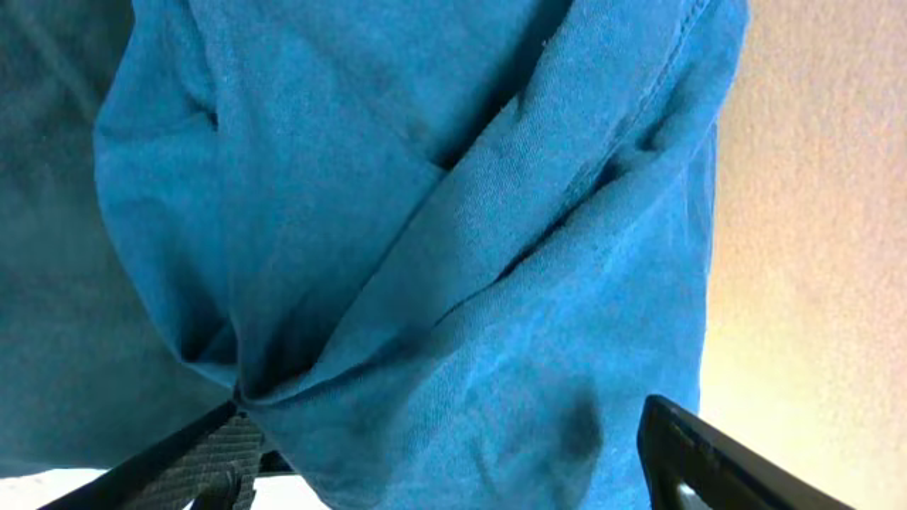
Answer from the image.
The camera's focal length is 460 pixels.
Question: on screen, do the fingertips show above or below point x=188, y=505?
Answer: Above

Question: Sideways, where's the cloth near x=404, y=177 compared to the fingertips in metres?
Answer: Left: 0.011 m

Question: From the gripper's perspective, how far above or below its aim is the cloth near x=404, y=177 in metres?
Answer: Up: 0.040 m

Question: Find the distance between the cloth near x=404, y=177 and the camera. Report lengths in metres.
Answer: 0.112 m

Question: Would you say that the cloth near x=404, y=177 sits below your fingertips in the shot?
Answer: No

